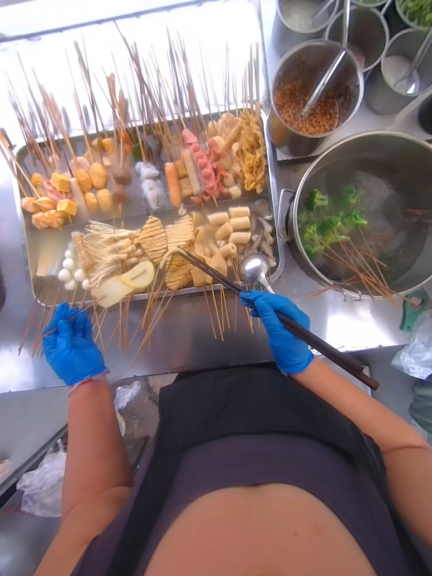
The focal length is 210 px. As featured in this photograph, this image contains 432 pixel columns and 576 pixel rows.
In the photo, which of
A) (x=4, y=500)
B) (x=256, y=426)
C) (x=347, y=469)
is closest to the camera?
(x=347, y=469)

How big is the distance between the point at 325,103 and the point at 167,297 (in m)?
0.513

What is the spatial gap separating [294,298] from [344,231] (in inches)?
7.18

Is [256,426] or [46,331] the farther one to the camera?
[46,331]

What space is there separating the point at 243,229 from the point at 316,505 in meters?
0.429

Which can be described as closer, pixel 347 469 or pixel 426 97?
pixel 347 469

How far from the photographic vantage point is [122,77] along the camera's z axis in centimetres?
44.7

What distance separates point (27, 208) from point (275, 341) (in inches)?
23.66

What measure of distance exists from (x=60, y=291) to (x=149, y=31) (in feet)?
1.802

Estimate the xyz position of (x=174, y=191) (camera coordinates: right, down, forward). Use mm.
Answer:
(-92, -213, 474)

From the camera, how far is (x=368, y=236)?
0.468 metres

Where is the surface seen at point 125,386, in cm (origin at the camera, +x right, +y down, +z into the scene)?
(-55.8, 60.6, 132.0)

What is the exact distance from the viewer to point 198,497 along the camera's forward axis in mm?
190

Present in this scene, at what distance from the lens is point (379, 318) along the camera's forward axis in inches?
20.68

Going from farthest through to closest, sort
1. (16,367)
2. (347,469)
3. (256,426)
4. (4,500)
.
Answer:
(4,500)
(16,367)
(256,426)
(347,469)

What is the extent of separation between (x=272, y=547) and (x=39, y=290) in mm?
594

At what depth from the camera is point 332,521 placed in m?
0.168

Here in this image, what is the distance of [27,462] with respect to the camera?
89.1cm

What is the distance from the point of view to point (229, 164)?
0.472 meters

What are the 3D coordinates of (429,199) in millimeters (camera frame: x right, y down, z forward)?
(429, -177, 432)

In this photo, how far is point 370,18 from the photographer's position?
1.316 feet

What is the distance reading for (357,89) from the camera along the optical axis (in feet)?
1.212
